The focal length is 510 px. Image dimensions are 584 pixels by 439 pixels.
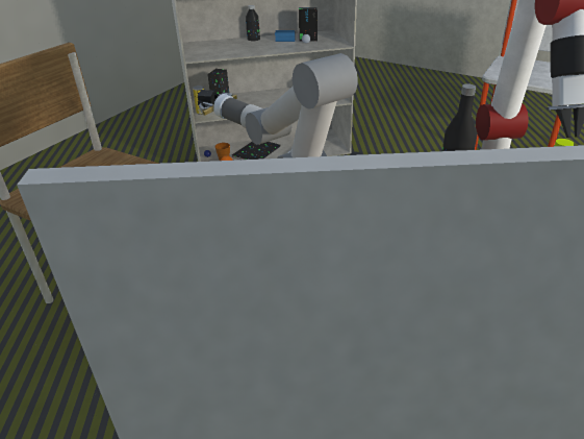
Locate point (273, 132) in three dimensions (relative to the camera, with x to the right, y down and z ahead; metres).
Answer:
(-0.047, -0.223, 1.319)

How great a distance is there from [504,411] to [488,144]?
0.86 metres

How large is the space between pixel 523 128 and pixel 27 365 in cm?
166.9

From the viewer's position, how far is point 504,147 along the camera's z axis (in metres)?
1.22

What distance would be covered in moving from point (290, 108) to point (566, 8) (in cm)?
55.7

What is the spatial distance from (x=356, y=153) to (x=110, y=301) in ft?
2.98

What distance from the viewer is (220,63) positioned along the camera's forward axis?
2720 mm

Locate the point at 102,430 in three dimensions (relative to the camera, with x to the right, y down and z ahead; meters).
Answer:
(-0.548, 0.611, 1.522)

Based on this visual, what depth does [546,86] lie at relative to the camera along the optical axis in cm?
241.0

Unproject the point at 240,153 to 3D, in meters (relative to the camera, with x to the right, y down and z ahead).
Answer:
(-0.280, -0.365, 2.852)

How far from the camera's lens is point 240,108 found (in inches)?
54.32

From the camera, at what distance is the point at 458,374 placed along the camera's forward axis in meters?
0.47

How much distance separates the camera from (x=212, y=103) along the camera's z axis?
1.48 metres

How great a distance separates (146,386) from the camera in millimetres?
452

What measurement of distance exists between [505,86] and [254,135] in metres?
0.63

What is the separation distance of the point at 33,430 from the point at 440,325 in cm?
150.3

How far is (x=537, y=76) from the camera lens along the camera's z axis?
251.7cm

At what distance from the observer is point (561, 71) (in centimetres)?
88.9
